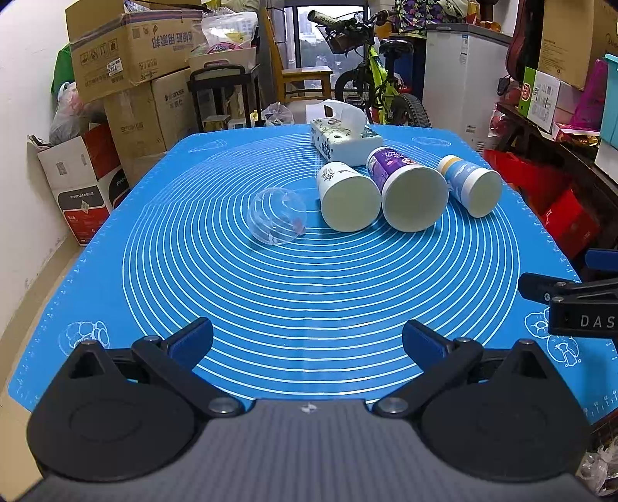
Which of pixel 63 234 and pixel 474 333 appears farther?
pixel 63 234

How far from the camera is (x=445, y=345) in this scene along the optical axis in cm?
9.6

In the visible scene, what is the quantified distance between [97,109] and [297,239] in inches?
38.55

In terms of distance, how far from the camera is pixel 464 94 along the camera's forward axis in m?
1.102

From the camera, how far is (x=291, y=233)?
329mm

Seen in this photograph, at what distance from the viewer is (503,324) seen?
8.58 inches

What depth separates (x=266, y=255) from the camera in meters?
0.303

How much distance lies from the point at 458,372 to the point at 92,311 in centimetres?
33.3

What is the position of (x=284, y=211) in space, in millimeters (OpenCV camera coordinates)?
(-33, -52, 361)

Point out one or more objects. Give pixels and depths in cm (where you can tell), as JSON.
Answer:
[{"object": "larger purple-printed cup", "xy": [410, 189], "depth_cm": 28.9}, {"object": "clear plastic cup", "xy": [277, 216]}, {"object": "blue mat", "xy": [309, 294], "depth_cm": 26.1}, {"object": "tissue box", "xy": [344, 137], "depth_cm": 41.8}, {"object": "white paper cup", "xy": [348, 197], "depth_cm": 30.1}, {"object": "blue-and-yellow cup", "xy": [469, 185], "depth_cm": 31.1}]

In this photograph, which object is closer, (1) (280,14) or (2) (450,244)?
(2) (450,244)

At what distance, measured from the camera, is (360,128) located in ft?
1.361

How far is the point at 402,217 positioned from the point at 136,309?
0.300 m

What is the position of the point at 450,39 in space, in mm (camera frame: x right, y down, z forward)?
(740, -1124, 1080)

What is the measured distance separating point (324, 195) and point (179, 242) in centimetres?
18.3

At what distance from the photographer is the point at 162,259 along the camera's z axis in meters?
0.304

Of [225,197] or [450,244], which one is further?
[225,197]

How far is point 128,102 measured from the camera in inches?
26.69
